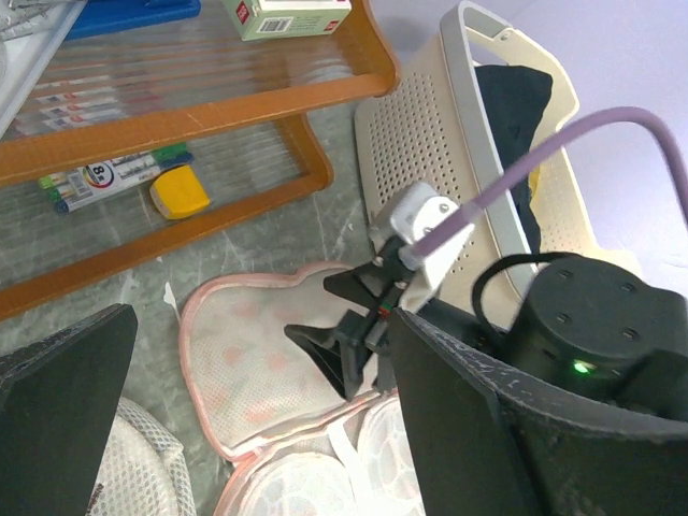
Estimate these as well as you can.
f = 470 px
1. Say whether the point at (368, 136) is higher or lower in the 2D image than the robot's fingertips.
In the 2D image, the point at (368, 136) appears higher than the robot's fingertips.
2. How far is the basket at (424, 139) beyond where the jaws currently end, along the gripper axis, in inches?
Close to 14.2in.
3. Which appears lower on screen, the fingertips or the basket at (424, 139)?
In the photo, the fingertips appear lower than the basket at (424, 139).
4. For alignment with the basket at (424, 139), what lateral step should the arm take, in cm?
Close to 16.7cm to the right.
